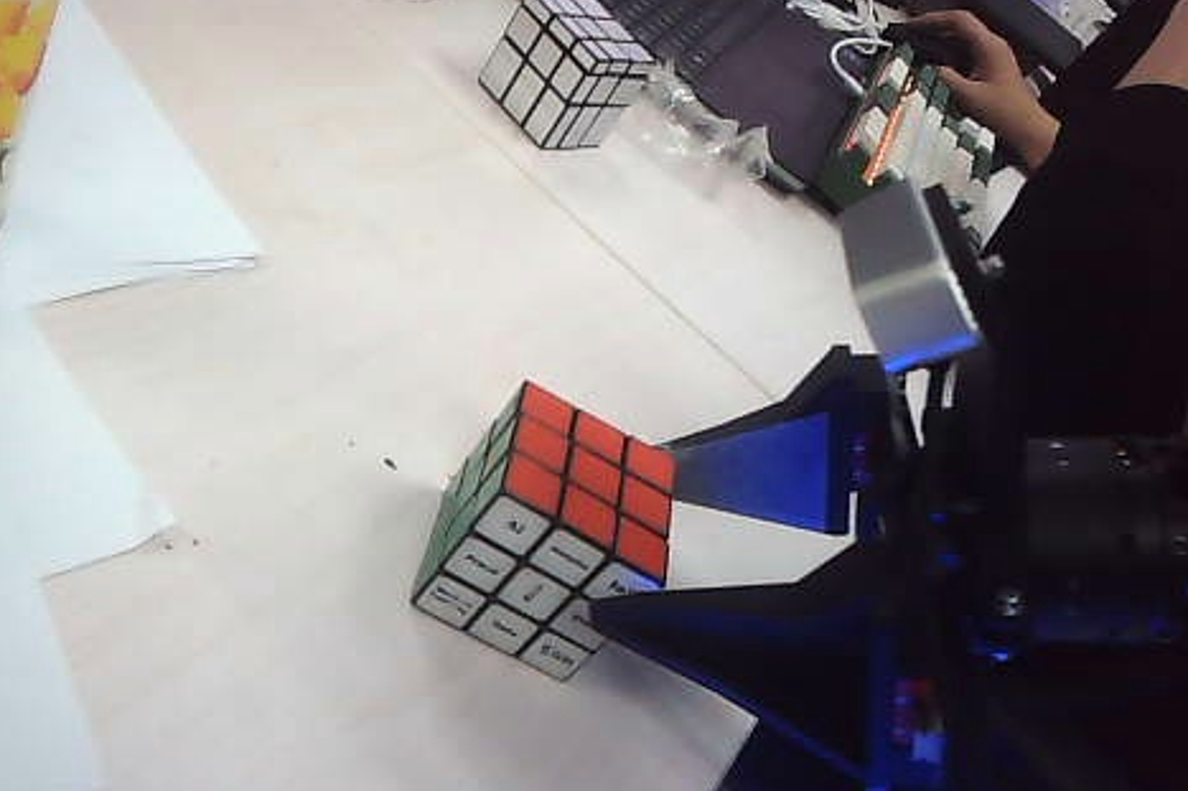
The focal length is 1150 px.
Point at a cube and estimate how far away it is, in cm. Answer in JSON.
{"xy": [555, 509], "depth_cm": 32.6}
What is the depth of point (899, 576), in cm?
28.0
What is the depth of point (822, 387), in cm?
36.6
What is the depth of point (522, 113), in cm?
61.5
